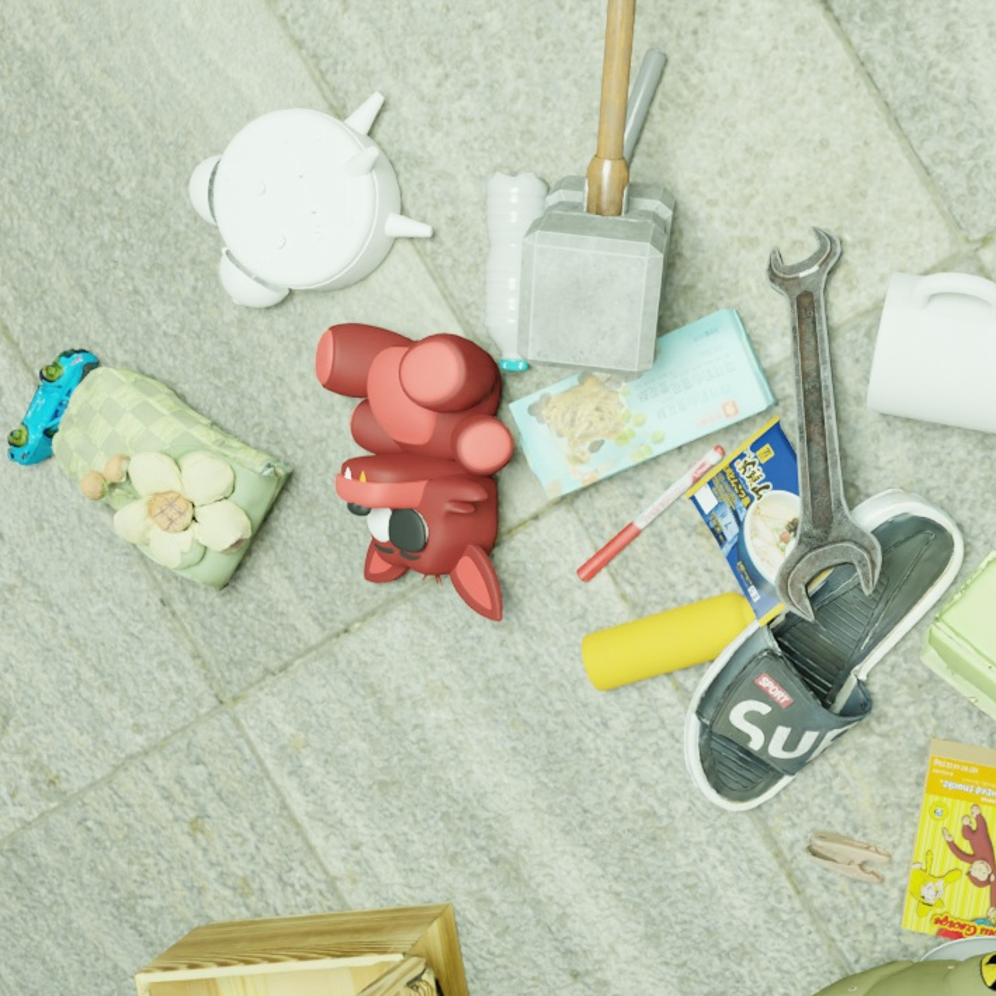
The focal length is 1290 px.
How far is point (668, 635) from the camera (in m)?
0.90
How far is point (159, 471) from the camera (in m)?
0.90
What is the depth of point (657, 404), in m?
0.88
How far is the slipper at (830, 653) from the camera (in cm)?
87.4
